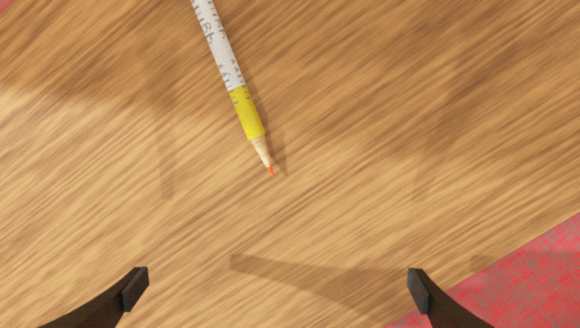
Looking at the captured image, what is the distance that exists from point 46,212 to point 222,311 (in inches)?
3.75

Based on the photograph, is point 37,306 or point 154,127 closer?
point 154,127

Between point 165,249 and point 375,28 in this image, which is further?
point 165,249

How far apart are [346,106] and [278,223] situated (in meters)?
0.061

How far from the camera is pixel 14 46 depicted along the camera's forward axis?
0.518ft

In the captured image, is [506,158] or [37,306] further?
[37,306]

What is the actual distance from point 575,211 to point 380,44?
114 millimetres

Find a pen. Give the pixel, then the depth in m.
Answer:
[232, 77], 0.150 m

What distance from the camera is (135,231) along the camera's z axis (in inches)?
6.88

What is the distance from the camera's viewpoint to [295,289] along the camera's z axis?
0.585 ft

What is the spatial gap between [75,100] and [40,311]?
0.109 metres

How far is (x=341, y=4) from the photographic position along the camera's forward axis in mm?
149

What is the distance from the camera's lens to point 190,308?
0.183m

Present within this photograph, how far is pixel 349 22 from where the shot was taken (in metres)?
0.151

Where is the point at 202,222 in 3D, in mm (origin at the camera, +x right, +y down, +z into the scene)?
(-41, 27, 172)

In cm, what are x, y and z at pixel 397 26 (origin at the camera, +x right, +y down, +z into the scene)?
(4.3, -5.5, 15.1)

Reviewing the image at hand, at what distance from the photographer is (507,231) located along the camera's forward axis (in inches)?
6.61

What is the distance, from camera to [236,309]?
0.596 ft
